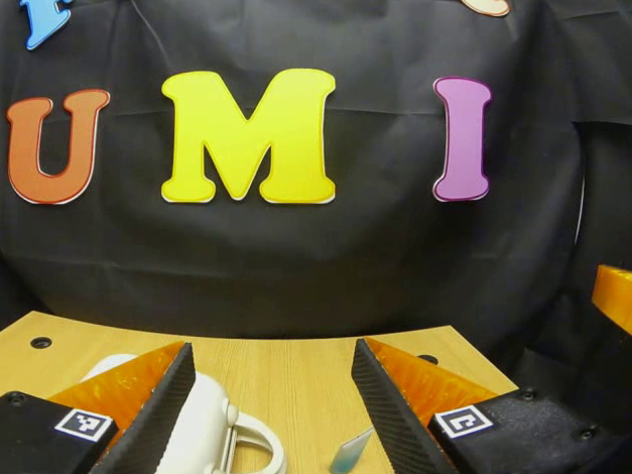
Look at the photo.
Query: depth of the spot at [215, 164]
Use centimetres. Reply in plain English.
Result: In this image, the depth of the spot at [215, 164] is roughly 55.1 cm.
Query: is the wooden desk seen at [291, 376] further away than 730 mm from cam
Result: no
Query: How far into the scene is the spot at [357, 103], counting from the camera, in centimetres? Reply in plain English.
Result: The camera sees the spot at [357, 103] at a depth of 55.5 cm.
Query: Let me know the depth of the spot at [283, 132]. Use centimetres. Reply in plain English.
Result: Along the camera's viewing axis, the spot at [283, 132] is 55.3 cm out.
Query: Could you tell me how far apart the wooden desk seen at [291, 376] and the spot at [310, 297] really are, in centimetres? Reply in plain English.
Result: Going straight from the wooden desk seen at [291, 376] to the spot at [310, 297] covers 18.5 cm.
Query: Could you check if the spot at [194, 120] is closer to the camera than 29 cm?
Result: no
